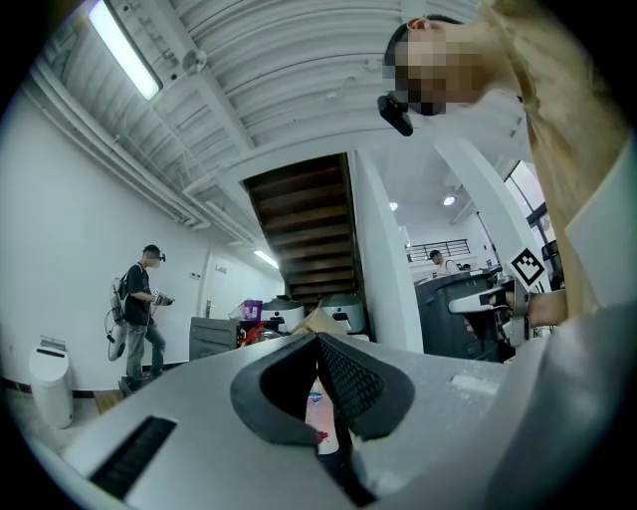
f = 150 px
Could you estimate how far pixel [217, 256] is from the camera (metres)?
Around 2.77 m.
How much distance separates the camera from pixel [439, 186] (metres)?
Around 3.86 m.
How far does pixel [439, 186] sit from pixel [330, 135] (metres)?
Around 4.78 m.
Check the photo: how much farther is pixel [190, 188] than pixel [330, 135] (metres)?
Around 0.27 m.
